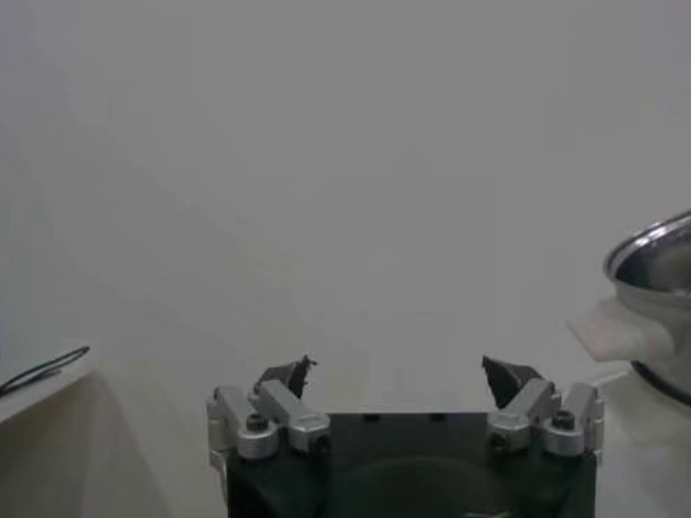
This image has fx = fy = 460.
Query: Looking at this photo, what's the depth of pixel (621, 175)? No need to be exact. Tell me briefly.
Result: From the lens, pixel (621, 175) is about 53 centimeters away.
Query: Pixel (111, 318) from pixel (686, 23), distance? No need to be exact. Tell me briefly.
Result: A straight line from pixel (111, 318) to pixel (686, 23) would be 80 centimeters long.
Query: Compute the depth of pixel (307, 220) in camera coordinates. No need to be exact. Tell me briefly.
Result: From the lens, pixel (307, 220) is about 59 centimeters away.
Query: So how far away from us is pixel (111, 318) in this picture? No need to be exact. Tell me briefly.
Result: Pixel (111, 318) has a depth from the camera of 65 centimeters.
